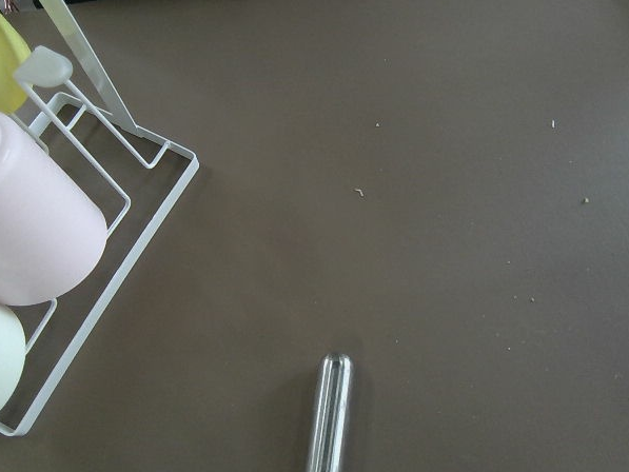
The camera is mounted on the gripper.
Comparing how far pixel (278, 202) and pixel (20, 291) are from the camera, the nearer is pixel (20, 291).
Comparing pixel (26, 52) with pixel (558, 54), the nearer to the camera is pixel (26, 52).
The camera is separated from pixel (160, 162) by 0.386 meters.
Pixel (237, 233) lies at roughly 0.369 meters from the camera.
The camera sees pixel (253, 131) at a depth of 0.401 meters.
